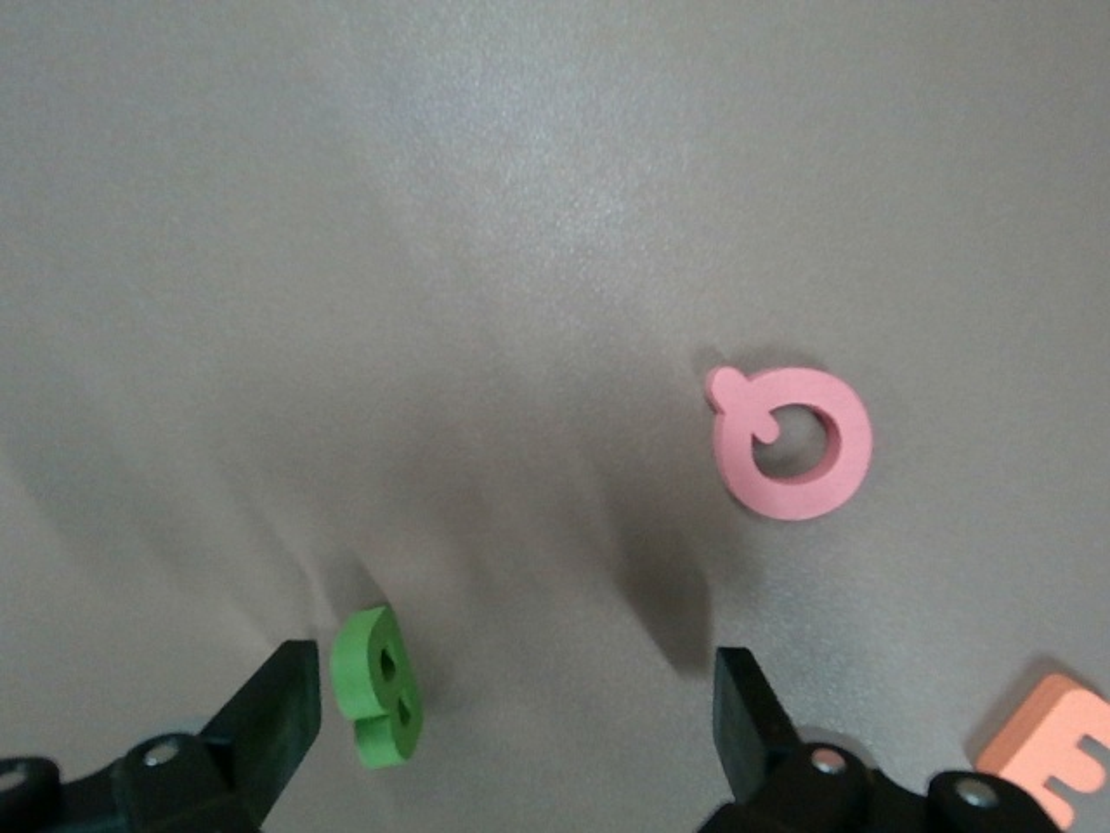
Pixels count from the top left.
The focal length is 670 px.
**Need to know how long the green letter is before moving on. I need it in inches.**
1.3 inches

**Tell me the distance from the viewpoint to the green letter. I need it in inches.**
5.7 inches

